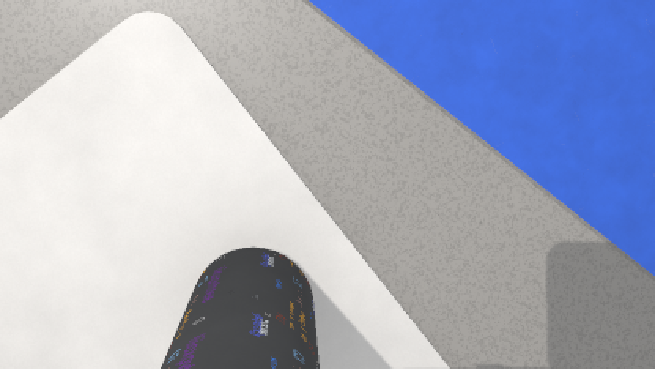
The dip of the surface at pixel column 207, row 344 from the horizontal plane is 90°.
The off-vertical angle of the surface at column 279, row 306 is 0°.
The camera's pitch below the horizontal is 79°.
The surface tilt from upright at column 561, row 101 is 90°.
